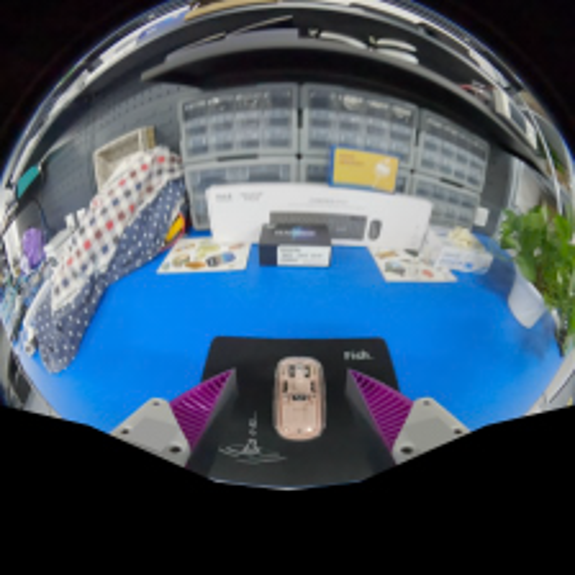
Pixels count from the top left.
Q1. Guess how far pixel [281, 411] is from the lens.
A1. 22.3 cm.

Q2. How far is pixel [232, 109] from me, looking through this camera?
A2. 37.7 cm.

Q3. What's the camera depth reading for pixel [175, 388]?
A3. 25.4 cm.

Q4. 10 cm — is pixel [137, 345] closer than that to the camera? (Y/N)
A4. N.

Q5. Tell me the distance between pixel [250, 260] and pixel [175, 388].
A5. 31.0 cm.

